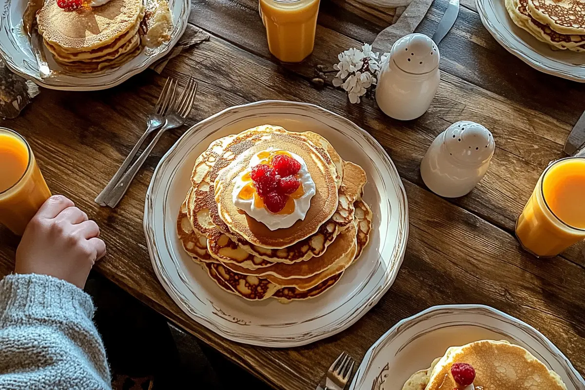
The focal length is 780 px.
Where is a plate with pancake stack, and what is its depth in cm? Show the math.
Pixel: (275, 222)
Endpoints: (144, 222), (406, 224)
Apparent span = sqrt((406 - 144)^2 + (224 - 222)^2) = 262 px
Real span ≈ 26.4 cm
Distance = focal length * real span / apparent span = 780 * 26.4 / 262 = 78.6 cm
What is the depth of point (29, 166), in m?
0.763
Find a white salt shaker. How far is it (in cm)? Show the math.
Pixel: (409, 78)
Endpoints: (395, 119), (423, 34)
Apparent span = sqrt((423 - 395)^2 + (119 - 34)^2) = 89 px
Real span ≈ 9.5 cm
Distance = focal length * real span / apparent span = 780 * 9.5 / 89 = 83.3 cm
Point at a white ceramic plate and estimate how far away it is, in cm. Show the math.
Pixel: (270, 311)
Endpoints: (146, 241), (406, 226)
Apparent span = sqrt((406 - 146)^2 + (241 - 226)^2) = 260 px
Real span ≈ 26.5 cm
Distance = focal length * real span / apparent span = 780 * 26.5 / 260 = 79.5 cm
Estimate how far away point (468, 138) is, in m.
0.763
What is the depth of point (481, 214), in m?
0.825
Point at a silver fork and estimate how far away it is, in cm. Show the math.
Pixel: (169, 123)
Endpoints: (108, 204), (196, 82)
Apparent span = sqrt((196 - 108)^2 + (204 - 82)^2) = 150 px
Real span ≈ 16.9 cm
Distance = focal length * real span / apparent span = 780 * 16.9 / 150 = 87.9 cm
